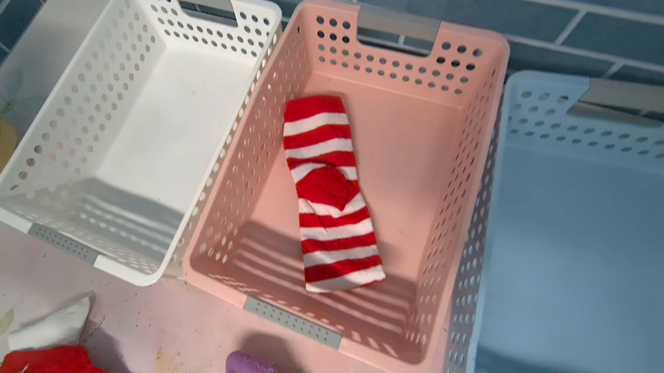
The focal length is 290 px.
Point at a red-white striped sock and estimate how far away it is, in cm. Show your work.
Pixel: (332, 200)
Edge pixels: (306, 97), (347, 289)
Size in pixels = √((347 - 306)² + (289 - 97)²) = 196 px
Actual size ≈ 20.5 cm
Distance from the camera = focal length · actual size / size in pixels = 290 · 20.5 / 196 = 30.3 cm
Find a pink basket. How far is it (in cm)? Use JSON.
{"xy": [463, 209], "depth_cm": 24.5}
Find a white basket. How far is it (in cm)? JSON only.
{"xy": [70, 105], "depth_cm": 32.6}
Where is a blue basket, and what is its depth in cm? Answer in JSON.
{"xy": [603, 137], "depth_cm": 28.2}
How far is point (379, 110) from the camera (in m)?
0.36
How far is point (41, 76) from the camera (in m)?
0.44
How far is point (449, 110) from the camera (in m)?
0.35
